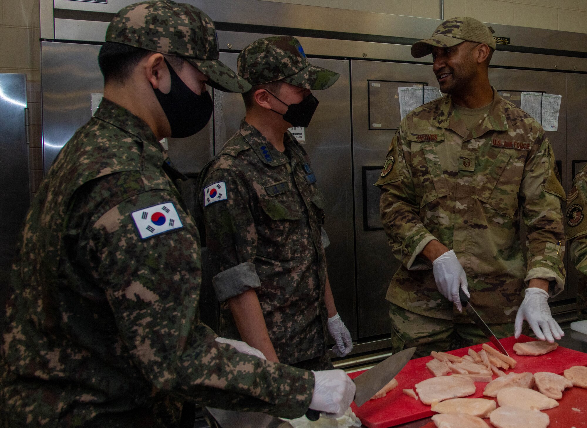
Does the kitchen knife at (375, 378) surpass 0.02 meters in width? Yes.
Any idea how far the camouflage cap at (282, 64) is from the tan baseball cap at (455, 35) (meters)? Best guess: 0.56 meters.
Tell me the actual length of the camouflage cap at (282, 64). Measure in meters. Roughly 0.28 meters.
